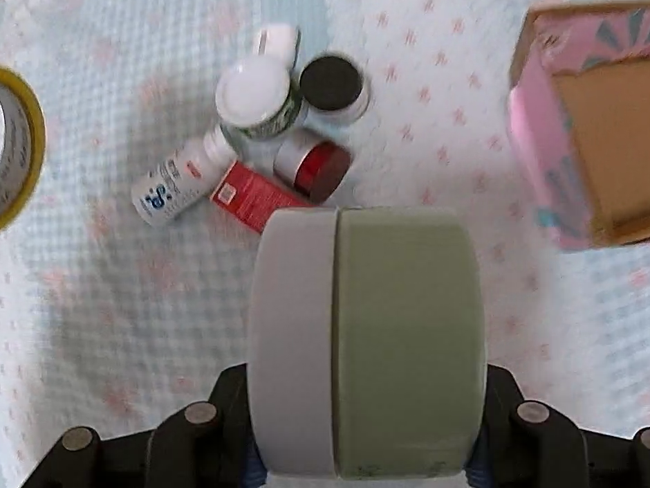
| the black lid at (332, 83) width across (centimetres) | 5.1 |
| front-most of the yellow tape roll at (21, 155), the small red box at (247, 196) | yellow tape roll |
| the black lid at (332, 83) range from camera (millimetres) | 340 |
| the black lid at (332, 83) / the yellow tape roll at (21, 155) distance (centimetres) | 24.6 |
